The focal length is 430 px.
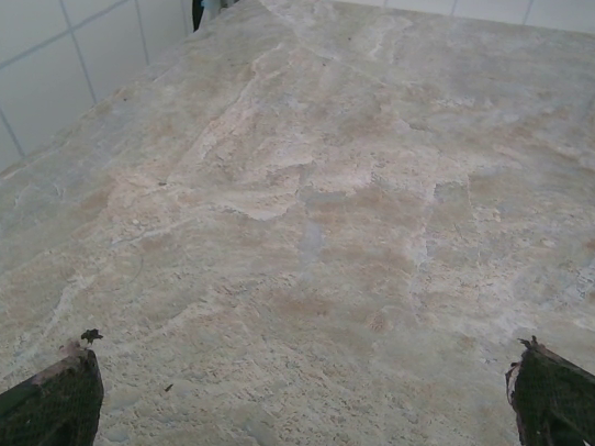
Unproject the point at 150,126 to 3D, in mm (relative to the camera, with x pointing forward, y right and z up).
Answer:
(273, -93, 61)

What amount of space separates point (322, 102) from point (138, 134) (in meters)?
0.123

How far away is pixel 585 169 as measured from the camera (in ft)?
0.803

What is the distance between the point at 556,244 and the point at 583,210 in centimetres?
3.5

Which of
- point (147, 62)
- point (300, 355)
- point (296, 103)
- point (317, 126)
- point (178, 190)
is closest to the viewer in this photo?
point (300, 355)

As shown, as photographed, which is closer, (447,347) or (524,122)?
(447,347)

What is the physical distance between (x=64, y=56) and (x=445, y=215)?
0.995ft

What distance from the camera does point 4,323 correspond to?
168 millimetres

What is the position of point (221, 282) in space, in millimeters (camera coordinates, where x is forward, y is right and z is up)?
(183, -32, -25)

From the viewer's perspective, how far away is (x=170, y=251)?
0.644 ft

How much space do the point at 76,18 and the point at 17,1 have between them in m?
0.052

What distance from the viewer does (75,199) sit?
222 mm

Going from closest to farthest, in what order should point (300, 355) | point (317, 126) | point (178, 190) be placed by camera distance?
point (300, 355), point (178, 190), point (317, 126)

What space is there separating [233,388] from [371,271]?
76 mm

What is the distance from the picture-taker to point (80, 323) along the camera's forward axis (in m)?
0.168

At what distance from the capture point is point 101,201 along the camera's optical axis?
0.724ft

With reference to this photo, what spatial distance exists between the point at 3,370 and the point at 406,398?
0.471 ft

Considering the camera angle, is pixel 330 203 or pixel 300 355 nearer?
pixel 300 355

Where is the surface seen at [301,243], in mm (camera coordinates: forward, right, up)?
(200, 2, -9)

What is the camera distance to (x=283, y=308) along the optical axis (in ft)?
0.573

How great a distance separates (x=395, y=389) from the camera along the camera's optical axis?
0.150 metres

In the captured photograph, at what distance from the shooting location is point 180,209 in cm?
21.7

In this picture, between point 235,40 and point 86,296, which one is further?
point 235,40
